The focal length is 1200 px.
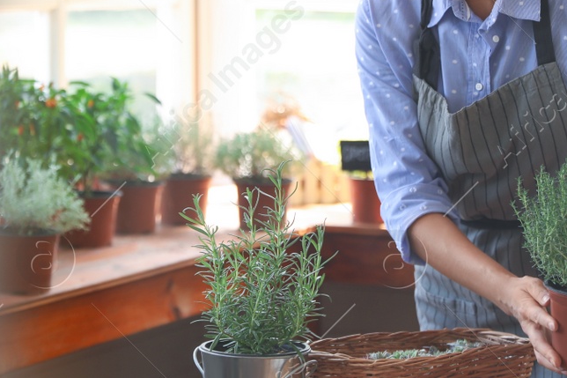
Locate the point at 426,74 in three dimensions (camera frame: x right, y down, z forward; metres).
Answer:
(0.23, -0.18, 1.90)

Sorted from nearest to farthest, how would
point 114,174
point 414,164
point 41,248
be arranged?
point 414,164, point 41,248, point 114,174

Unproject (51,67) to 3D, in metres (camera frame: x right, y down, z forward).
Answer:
(-0.56, -0.29, 2.83)

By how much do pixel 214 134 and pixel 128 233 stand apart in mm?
559

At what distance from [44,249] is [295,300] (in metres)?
1.02

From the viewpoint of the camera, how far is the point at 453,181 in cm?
186

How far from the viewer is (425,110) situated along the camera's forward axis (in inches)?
73.3

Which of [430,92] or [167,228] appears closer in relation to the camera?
[430,92]

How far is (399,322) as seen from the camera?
3.30m

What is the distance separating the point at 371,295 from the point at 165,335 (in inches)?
22.9

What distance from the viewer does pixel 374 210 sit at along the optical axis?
9.64 feet

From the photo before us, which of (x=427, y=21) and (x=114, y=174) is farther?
(x=114, y=174)

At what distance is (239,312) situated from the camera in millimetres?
1347

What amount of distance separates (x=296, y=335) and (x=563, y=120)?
61cm

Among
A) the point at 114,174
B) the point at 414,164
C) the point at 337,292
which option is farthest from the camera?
the point at 337,292

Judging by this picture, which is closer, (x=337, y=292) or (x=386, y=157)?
(x=386, y=157)

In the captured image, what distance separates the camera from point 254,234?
4.33ft

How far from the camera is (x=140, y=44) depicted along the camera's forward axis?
3.15 meters

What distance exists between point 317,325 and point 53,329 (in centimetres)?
87

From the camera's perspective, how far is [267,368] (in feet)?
4.43

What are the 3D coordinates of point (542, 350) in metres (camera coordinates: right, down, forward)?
(0.31, 0.19, 1.47)

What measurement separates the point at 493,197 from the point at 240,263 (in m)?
0.61

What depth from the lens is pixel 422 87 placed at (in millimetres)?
1868
